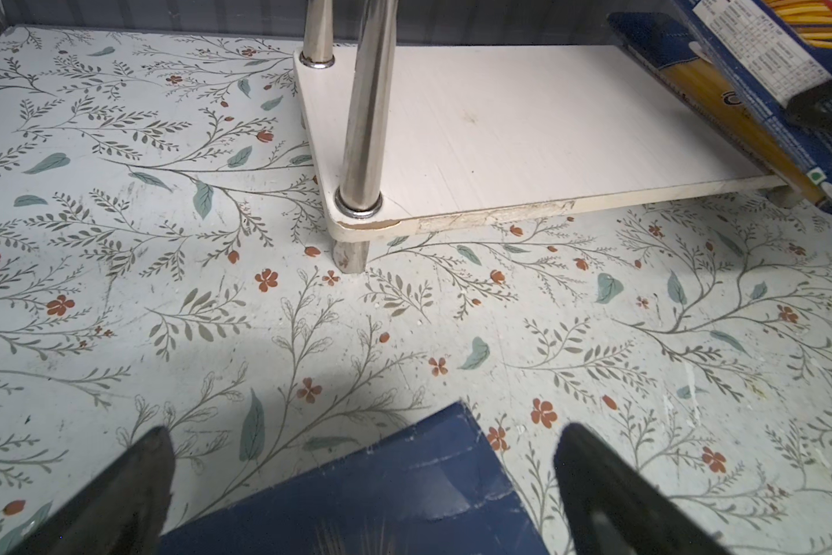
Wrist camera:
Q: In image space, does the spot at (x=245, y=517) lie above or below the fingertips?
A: The spot at (x=245, y=517) appears below the fingertips in the picture.
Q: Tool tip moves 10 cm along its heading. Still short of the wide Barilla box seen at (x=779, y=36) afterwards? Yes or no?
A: Yes
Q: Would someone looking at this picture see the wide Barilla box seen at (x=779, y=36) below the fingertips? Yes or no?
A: No.
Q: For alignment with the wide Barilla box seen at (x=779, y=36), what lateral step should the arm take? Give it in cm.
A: From here, 28 cm to the right.
